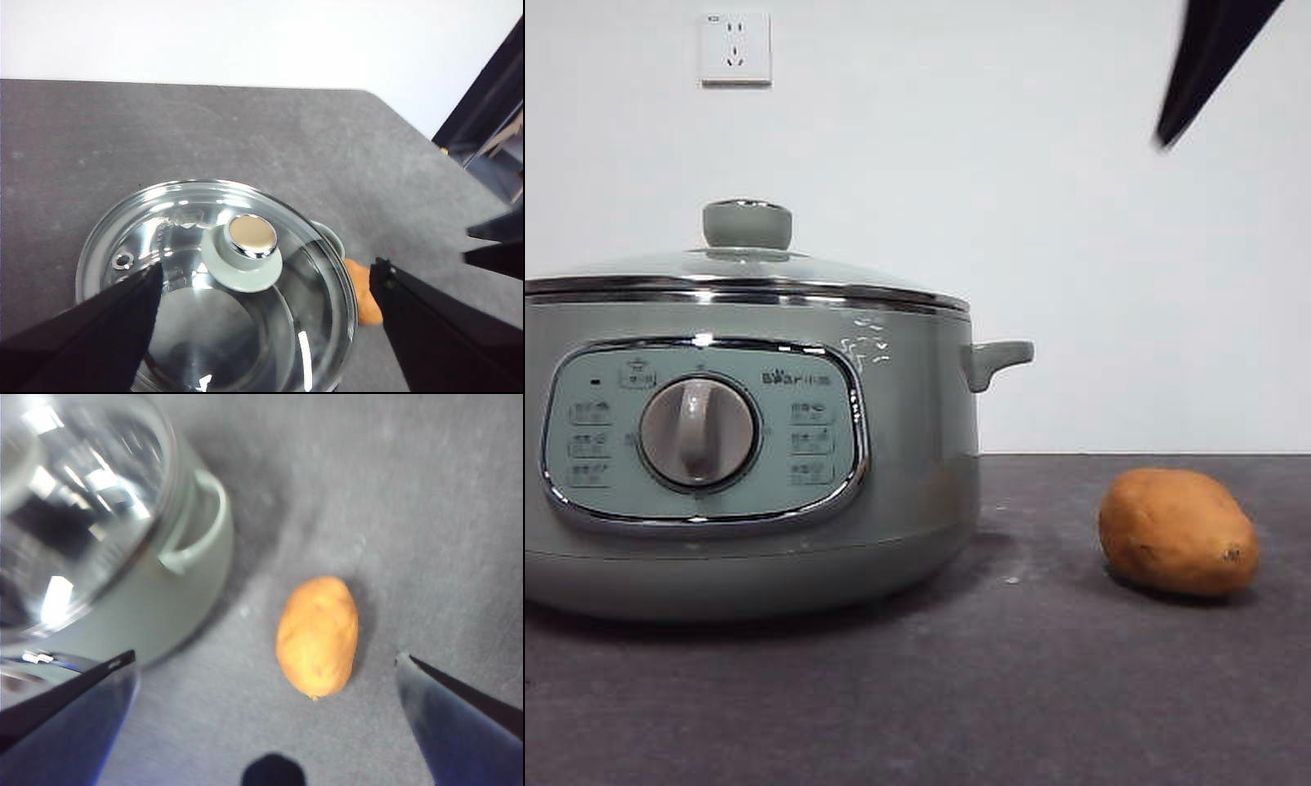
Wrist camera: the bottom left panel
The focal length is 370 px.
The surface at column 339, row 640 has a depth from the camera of 27.0 cm.
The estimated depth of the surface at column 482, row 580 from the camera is 30.4 cm.
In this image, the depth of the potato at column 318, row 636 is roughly 26.9 cm.
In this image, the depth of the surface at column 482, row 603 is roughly 29.8 cm.
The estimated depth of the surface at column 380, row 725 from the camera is 28.8 cm.
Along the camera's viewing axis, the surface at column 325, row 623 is 27.1 cm out.
